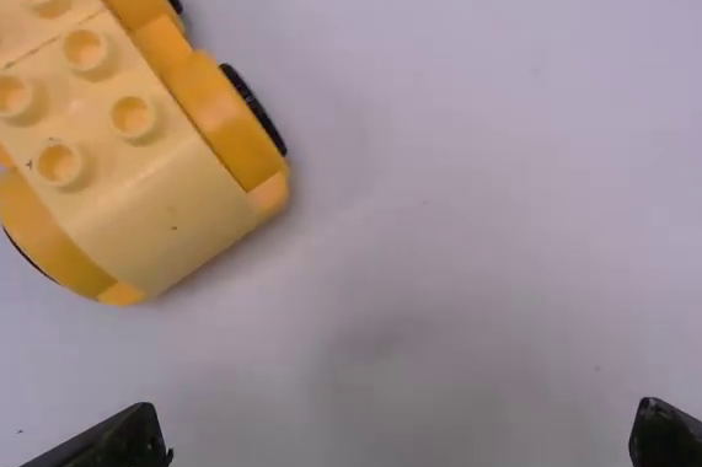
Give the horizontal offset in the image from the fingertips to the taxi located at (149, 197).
left 50mm
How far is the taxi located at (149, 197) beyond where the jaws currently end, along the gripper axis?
~21mm
